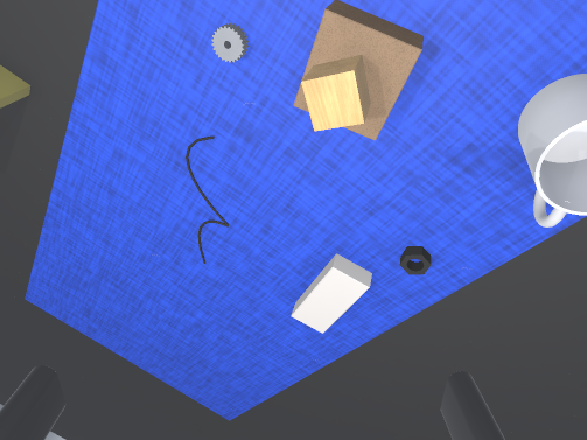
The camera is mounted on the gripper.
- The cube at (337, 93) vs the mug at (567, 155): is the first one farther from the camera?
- no
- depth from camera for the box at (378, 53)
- 33.0 centimeters
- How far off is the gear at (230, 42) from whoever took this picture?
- 39.2 centimeters
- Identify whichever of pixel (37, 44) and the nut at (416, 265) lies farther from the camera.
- pixel (37, 44)
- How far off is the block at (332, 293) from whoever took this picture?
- 54.4 centimeters
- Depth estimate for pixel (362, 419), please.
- 203.5 centimeters
